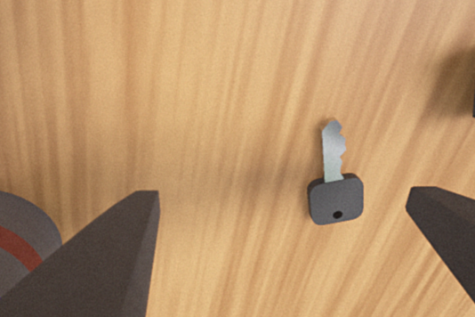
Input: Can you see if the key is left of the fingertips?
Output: no
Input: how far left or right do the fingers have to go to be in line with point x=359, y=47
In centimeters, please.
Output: right: 2.5
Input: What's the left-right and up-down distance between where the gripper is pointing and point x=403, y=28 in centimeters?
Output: right: 3.7; up: 4.6
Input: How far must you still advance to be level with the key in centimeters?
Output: 2.0
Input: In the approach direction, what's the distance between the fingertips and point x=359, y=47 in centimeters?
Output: 2.3
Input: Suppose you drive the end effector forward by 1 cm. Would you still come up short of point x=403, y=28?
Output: yes
